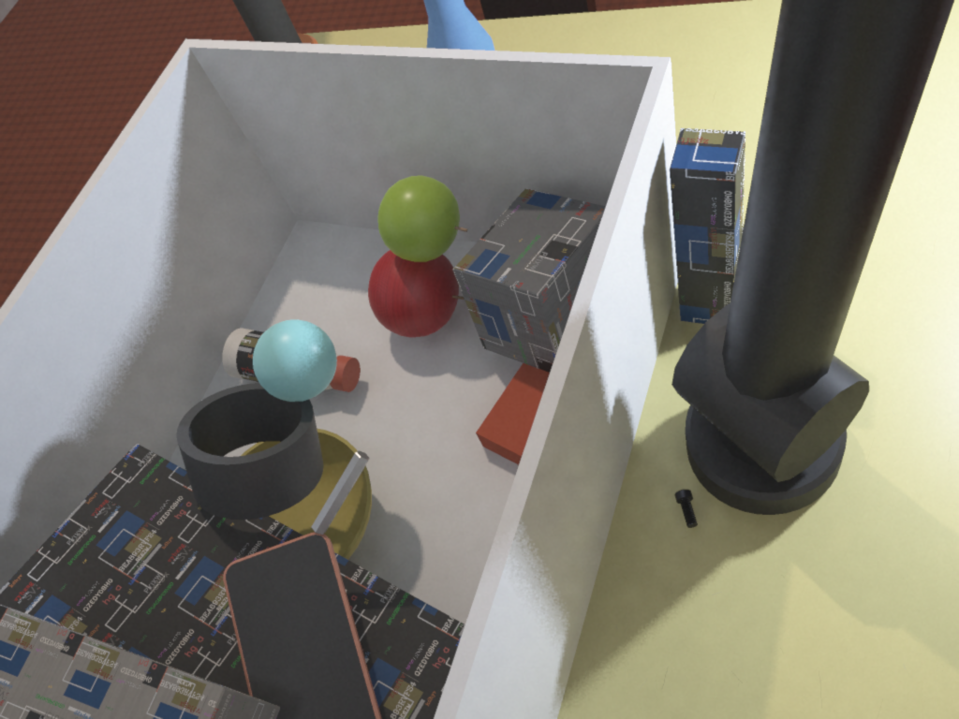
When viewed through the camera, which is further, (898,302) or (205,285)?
(205,285)

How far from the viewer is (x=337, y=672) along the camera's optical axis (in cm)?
50.8

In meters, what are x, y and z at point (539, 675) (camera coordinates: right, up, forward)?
(0.036, -0.189, 0.516)

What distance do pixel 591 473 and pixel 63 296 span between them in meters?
0.40

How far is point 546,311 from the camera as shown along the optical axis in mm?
627

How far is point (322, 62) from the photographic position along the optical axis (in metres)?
0.67

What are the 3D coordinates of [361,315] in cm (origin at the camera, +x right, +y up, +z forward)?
(-10.8, 4.1, 79.9)

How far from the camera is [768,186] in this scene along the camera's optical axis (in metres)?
0.41

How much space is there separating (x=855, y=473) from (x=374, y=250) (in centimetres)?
46.9

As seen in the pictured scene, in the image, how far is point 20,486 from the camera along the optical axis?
0.62 meters

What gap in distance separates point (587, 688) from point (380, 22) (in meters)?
2.13

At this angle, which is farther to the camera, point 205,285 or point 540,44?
point 540,44

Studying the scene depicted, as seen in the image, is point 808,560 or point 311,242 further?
point 311,242

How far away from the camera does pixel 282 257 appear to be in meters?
0.86

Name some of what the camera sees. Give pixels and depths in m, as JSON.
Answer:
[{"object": "box", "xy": [707, 218], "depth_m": 0.599}]

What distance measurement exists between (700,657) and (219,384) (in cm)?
47.7

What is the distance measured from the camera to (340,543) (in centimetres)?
67.8

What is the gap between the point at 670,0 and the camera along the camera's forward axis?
2.13 m
